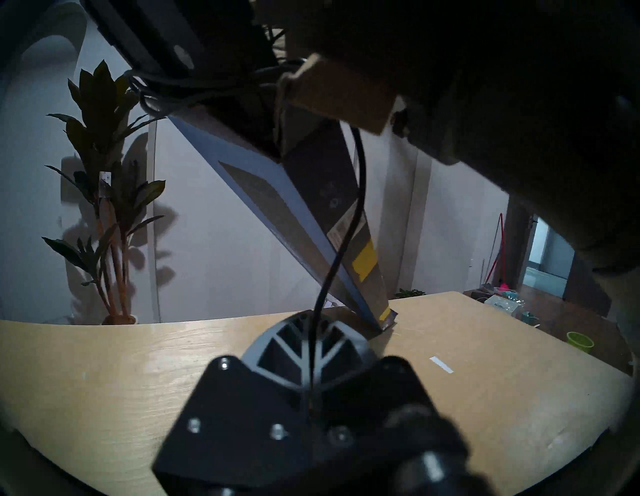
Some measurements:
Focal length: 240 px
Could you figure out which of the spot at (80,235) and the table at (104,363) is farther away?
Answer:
The spot at (80,235).
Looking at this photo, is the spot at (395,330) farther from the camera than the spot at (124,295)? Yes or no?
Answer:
No.
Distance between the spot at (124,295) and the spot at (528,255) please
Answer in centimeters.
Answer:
474.0 cm.
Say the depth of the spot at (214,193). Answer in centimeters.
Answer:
157.7 cm.
